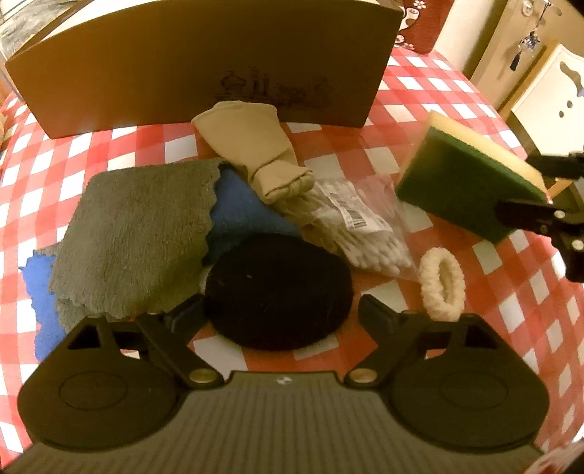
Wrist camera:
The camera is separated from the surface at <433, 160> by 0.157 meters.
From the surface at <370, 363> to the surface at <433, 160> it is 0.146 meters.
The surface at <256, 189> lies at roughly 0.160 meters from the camera.
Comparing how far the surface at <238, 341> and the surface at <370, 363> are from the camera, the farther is the surface at <238, 341>.
